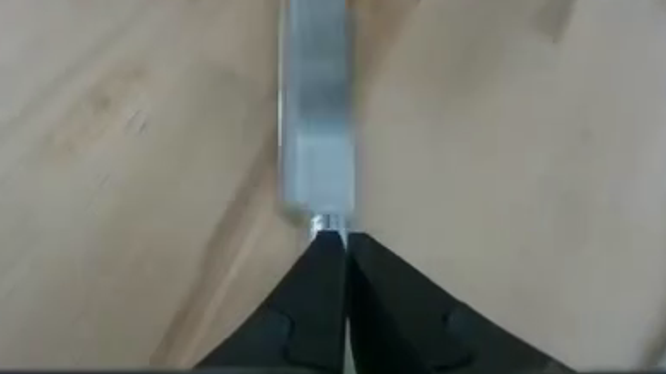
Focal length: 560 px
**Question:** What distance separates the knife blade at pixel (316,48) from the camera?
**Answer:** roughly 143 mm

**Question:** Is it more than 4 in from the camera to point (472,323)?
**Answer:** no

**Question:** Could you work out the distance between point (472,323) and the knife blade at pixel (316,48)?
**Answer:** roughly 92 mm

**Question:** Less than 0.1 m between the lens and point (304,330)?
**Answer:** yes

